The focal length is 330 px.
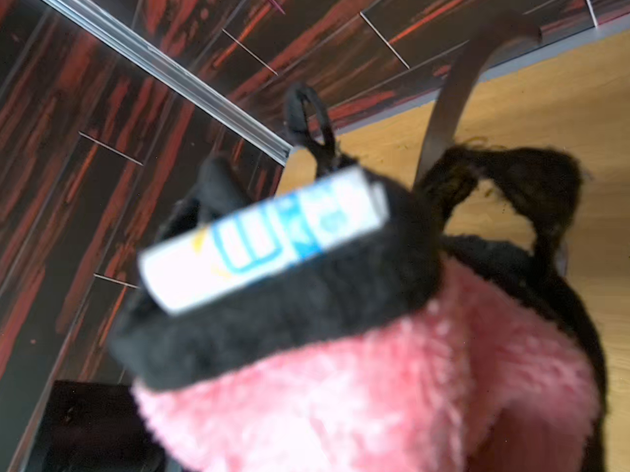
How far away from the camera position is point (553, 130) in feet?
1.115

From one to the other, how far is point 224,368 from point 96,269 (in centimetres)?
76.8

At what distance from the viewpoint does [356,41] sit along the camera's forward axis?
500 millimetres

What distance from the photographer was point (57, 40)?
0.660 meters

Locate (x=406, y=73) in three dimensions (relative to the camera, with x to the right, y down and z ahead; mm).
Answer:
(147, -237, 524)

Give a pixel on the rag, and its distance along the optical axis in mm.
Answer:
[349, 422], 44 mm

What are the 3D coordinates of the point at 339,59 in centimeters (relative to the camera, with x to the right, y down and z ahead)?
(4.3, -26.3, 54.6)

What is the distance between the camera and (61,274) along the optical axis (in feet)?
2.164

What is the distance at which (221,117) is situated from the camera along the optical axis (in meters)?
0.819

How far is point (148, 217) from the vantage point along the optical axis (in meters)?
0.744

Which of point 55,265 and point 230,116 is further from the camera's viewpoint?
point 230,116

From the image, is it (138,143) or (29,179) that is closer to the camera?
(29,179)

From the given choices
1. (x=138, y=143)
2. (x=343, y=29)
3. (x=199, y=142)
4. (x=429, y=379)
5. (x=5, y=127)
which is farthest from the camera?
(x=199, y=142)

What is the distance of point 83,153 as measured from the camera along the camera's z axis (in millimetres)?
680

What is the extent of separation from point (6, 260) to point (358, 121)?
0.679m

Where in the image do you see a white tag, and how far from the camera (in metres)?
(263,236), 0.049 metres

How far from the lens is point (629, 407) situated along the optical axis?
215mm

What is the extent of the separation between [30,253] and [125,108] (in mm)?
313

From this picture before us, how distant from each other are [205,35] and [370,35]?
29.8cm

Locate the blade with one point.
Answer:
(452,94)
